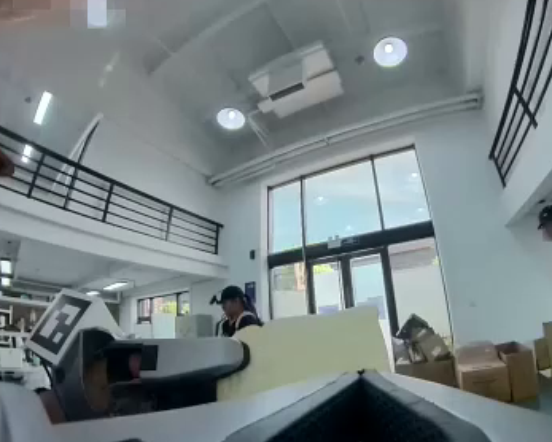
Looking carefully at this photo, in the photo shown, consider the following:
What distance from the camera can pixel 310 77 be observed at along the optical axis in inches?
155.77

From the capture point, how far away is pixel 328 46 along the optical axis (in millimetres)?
3923

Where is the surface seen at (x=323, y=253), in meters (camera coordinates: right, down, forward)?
(0.901, 0.626, 4.584)

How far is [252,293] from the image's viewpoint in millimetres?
4947

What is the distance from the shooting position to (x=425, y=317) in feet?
10.301

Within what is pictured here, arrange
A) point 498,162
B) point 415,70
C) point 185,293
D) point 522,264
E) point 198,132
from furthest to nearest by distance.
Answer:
point 185,293
point 198,132
point 415,70
point 498,162
point 522,264

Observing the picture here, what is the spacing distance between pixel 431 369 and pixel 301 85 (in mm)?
4451

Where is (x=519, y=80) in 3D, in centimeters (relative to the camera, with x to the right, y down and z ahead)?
(259.8, -183.0, 169.6)

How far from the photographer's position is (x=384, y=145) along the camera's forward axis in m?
4.352

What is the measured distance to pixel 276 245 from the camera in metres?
5.345

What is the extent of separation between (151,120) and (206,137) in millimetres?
1402

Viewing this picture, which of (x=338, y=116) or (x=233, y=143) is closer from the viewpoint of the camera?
(x=338, y=116)

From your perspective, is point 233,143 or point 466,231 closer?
point 466,231

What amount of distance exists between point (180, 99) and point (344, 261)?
490.1 cm

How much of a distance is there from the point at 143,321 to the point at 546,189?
10.204 m

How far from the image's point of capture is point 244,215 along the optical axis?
18.889 ft

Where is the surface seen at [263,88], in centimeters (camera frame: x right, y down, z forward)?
(-32.1, -233.3, 420.7)

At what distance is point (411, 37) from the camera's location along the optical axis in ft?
11.166

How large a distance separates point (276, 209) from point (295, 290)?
1933mm

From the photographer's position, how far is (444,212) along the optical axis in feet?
10.787

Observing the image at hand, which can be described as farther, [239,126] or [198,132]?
[198,132]

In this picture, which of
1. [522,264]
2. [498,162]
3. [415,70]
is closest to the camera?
[522,264]

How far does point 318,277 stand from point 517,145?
399.0cm
